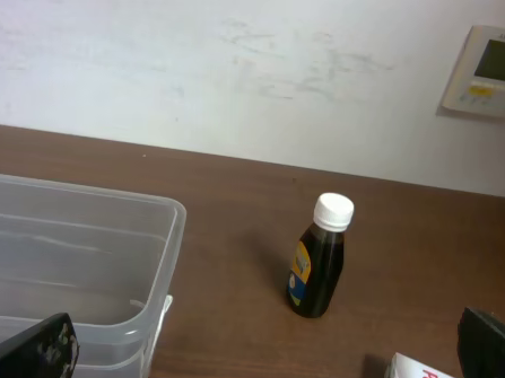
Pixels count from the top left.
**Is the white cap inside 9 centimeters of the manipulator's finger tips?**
No

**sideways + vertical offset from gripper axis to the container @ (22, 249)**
Left by 19.0 centimeters, then down by 8.9 centimeters

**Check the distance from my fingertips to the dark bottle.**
22.6 centimeters

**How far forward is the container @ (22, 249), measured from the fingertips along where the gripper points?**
17.9 centimeters

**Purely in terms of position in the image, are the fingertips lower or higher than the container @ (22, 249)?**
Lower

